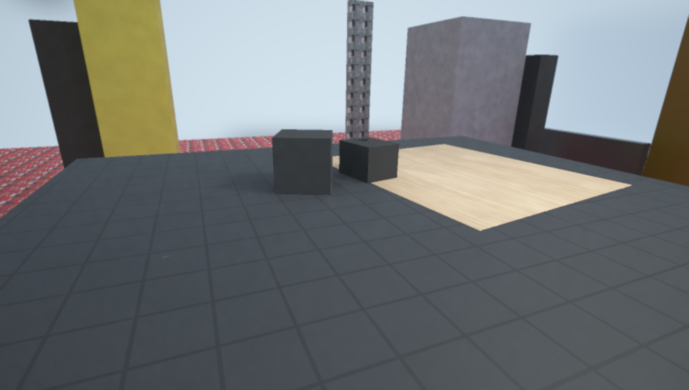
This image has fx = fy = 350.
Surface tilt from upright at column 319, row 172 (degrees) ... 0
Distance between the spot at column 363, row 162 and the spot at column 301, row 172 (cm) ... 11.5
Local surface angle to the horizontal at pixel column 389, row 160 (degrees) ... 90
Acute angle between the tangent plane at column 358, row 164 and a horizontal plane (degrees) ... 90
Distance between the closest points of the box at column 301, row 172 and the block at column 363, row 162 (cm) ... 3.5
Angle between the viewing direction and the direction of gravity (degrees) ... 72
